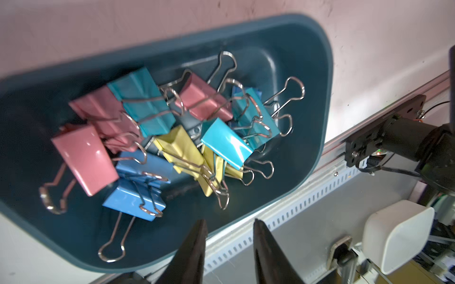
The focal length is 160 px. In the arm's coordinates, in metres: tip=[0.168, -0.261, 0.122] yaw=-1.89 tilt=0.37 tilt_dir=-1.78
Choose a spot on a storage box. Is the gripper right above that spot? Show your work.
Storage box: pixel (302, 81)
Spot straight below the gripper: (198, 156)
Error right in the picture ≈ 0.110 m
Error up in the picture ≈ 0.069 m
Picture right, in the arm's axes = (cos(yaw), sin(yaw)) = (cos(-1.89), sin(-1.89)) = (-0.314, -0.949)
Picture up, in the arm's axes = (-sin(yaw), cos(yaw)) = (0.949, -0.314)
Move = error right × picture right + error up × picture up = 0.110 × (-0.314, -0.949) + 0.069 × (0.949, -0.314) = (0.031, -0.126) m
New position = tip + move = (0.168, -0.261) + (0.031, -0.126) = (0.199, -0.387) m
Length of the move = √(0.031² + (-0.126)²) = 0.130 m
Lined up (within 0.02 m)? 0.130 ≥ 0.02, so no
